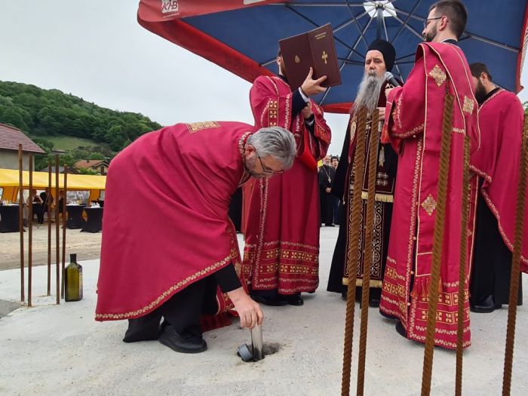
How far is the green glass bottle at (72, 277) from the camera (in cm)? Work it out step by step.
Edges: (73, 253), (73, 301)
Physical span ~ 38.2 cm
Apparent span = 301 - 253 = 48 px
Focal length ~ 380 px
Depth = focal length * physical span / apparent span = 380 * 38.2 / 48 = 302.4 cm
